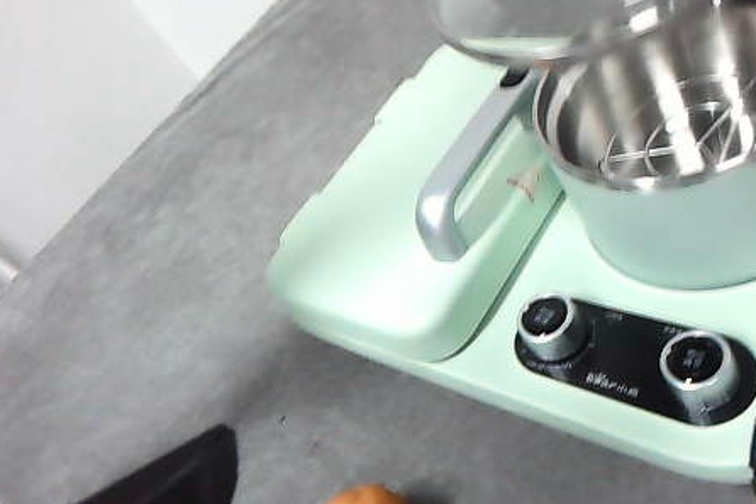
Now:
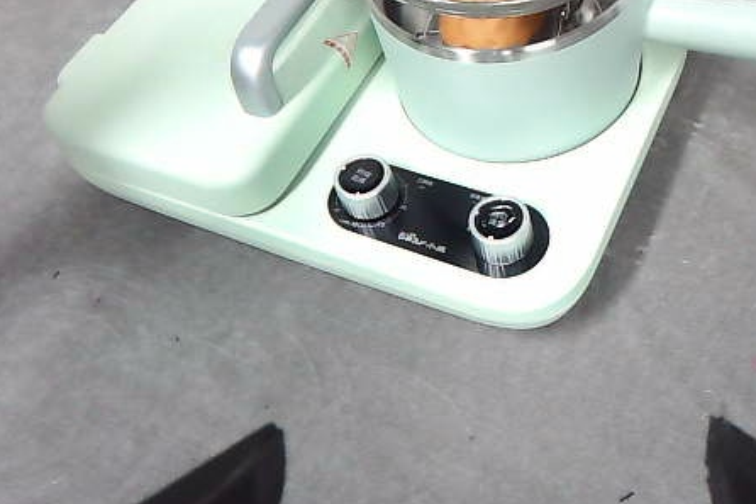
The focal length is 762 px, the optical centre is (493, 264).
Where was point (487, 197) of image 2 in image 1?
[681, 332]
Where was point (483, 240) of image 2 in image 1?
[679, 383]
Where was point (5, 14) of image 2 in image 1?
[254, 180]
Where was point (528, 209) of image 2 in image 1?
[729, 344]
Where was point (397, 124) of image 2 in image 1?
[584, 256]
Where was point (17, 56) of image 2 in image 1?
[261, 216]
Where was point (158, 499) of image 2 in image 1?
on the gripper
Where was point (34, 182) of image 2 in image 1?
[269, 330]
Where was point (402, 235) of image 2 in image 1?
[591, 376]
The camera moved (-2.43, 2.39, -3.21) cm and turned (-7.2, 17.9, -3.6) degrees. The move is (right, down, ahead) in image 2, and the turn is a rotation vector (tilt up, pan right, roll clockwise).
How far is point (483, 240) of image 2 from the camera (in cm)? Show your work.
Match in image 1: (679, 383)
Lens distortion: small
Corrected for the turn = (679, 383) rotated by (7.2, -17.9, 3.6) degrees = (432, 288)
Disparity in x = 432 - 483 = -51 px
Pixels from centre = 432 - 493 = -61 px
Depth = (focal length * move right - pixels from centre * move ahead) / disparity = (762 * (-2.43) - (-61) * (-3.21)) / (-51) = (-1851.66 - 195.81) / (-51) = -2047.47 / (-51) = 40.1 cm
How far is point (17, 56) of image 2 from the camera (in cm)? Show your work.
Match in image 1: (261, 216)
Lens distortion: small
Corrected for the turn = (261, 216) rotated by (7.2, -17.9, 3.6) degrees = (-38, 76)
Disparity in x = -38 - 17 = -55 px
Pixels from centre = -38 - 493 = -531 px
Depth = (focal length * move right - pixels from centre * move ahead) / disparity = (762 * (-2.43) - (-531) * (-3.21)) / (-55) = (-1851.66 - 1704.51) / (-55) = -3556.17 / (-55) = 64.7 cm
